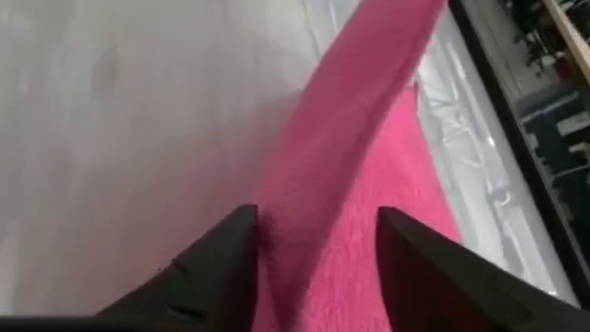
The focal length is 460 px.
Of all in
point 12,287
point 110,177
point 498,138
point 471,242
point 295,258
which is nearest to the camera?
point 295,258

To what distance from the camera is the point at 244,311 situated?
0.084 metres

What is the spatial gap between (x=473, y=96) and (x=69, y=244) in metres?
0.464

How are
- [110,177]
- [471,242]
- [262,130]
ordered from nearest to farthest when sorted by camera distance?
[110,177] → [262,130] → [471,242]

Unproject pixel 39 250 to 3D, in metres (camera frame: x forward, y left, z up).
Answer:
(0.126, 0.071, -0.023)

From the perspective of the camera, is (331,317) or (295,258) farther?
(331,317)

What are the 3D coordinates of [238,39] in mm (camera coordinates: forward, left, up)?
(235, 29, 66)

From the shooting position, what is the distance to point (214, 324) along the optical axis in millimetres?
61

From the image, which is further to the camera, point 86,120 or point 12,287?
point 86,120

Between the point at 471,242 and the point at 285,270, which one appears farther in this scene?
the point at 471,242

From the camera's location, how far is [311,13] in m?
0.306

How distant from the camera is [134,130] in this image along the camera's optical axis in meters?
0.165

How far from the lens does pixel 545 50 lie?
10.127 feet

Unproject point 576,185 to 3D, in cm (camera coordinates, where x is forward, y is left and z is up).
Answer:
(219.9, -131.6, -9.1)

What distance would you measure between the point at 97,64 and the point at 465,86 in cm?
41.8

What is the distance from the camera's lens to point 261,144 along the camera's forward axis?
8.44 inches

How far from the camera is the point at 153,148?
168 millimetres

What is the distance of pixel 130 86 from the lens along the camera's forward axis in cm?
17.1

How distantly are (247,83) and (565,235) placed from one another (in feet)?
1.370

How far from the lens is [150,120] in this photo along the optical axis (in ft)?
0.566

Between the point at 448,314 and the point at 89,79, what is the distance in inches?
5.51

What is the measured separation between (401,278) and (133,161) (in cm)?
10.7

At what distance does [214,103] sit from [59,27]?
0.227 ft
